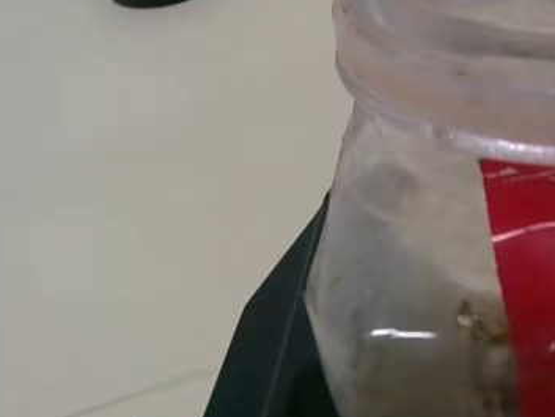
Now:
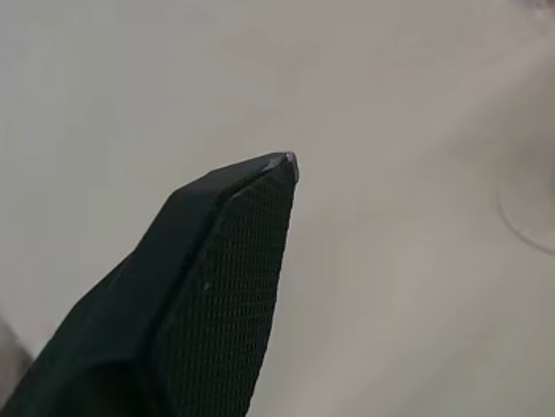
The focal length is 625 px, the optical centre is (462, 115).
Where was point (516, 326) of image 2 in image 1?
out of view
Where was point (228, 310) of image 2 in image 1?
on the gripper
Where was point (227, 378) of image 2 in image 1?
on the gripper
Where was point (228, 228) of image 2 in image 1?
on the gripper
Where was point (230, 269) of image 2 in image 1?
on the gripper
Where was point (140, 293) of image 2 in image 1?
on the gripper
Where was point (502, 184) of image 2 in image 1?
out of view
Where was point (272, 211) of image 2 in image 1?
on the gripper
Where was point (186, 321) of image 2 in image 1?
on the gripper
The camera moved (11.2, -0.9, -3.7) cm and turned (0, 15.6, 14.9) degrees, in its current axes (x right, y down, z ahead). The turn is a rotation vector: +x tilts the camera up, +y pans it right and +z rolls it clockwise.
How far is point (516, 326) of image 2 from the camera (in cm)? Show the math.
Match in image 1: out of view, so can't triangulate
Depth ≈ 23.0 cm
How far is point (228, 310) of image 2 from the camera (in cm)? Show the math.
Match in image 1: it moves with the camera, so can't triangulate
Depth ≈ 7.2 cm
